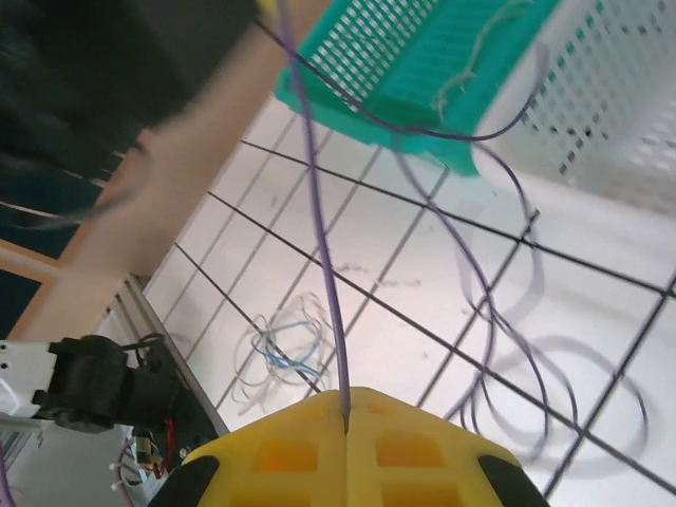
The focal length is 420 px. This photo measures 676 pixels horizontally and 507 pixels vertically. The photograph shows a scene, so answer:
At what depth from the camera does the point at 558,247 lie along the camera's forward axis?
12.03 inches

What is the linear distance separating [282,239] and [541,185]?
34.3 centimetres

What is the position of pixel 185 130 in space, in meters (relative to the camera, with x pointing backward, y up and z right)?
(-0.702, 0.215, -0.258)

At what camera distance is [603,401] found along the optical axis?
25.1cm

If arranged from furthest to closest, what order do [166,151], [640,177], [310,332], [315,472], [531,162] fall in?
[166,151] → [310,332] → [640,177] → [531,162] → [315,472]

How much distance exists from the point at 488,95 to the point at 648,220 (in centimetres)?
13.7

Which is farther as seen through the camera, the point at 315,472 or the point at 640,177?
the point at 640,177

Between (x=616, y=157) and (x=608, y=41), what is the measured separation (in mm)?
79

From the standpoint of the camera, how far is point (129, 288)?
0.713m

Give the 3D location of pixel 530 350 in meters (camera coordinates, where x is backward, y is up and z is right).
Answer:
(-0.288, -0.064, 0.134)

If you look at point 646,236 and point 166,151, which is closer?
point 646,236

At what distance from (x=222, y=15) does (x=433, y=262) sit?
0.285 metres

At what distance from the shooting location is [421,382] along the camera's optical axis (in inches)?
12.89

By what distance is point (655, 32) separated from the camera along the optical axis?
0.293 metres

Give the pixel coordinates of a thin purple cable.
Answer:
(316, 211)

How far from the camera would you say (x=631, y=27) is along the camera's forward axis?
0.921ft

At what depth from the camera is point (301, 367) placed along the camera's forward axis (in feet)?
1.341

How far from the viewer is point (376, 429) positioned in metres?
0.071
